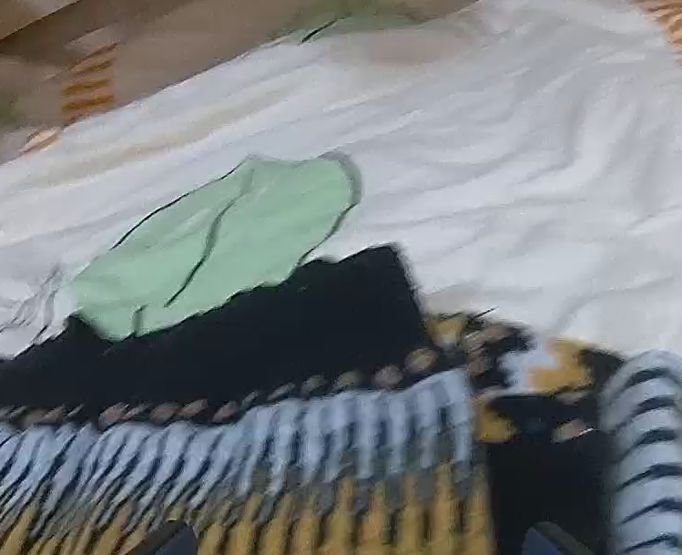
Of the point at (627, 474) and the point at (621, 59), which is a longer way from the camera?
The point at (621, 59) is the more distant one.
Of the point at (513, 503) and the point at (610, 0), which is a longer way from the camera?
The point at (610, 0) is the more distant one.
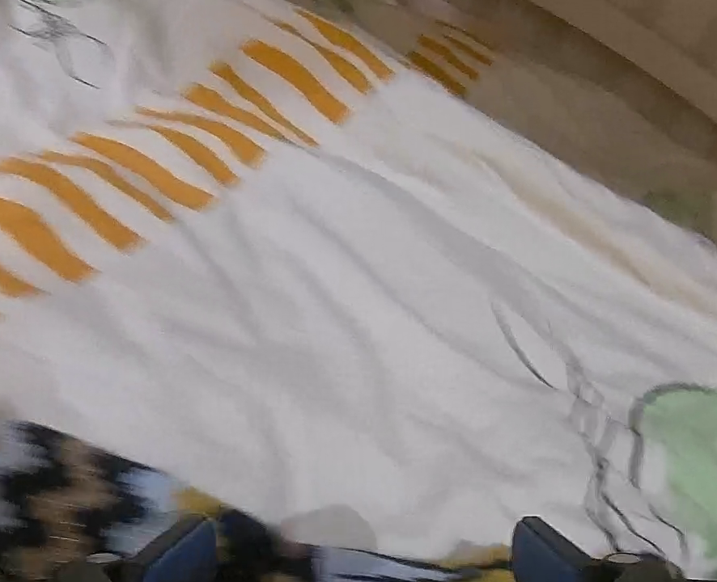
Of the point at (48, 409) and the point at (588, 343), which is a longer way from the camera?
The point at (588, 343) is the more distant one.
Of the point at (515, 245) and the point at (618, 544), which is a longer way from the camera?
The point at (515, 245) is the more distant one.
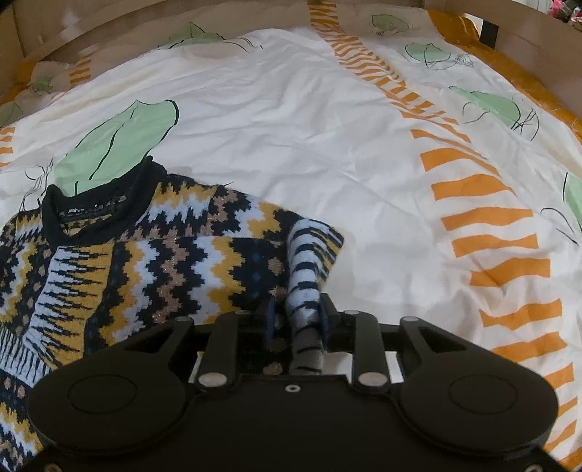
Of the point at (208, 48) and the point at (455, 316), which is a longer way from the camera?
The point at (208, 48) is the more distant one.
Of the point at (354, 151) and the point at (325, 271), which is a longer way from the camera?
The point at (354, 151) is the more distant one.
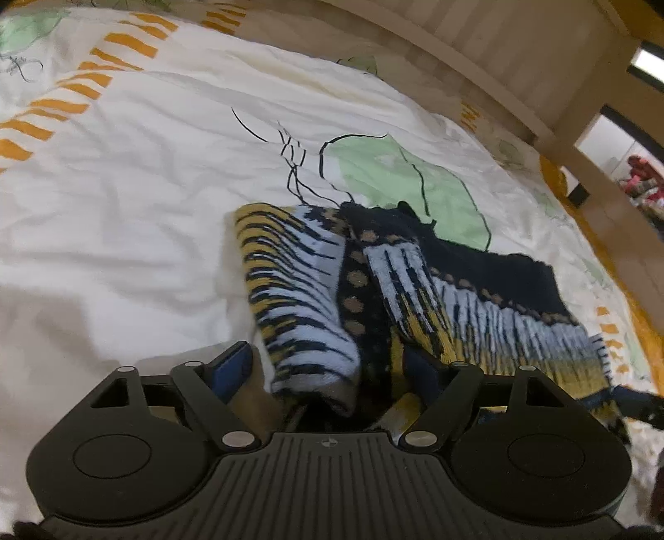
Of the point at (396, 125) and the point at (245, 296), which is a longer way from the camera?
The point at (396, 125) is the more distant one.
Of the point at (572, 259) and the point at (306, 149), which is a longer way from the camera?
The point at (572, 259) is the more distant one.
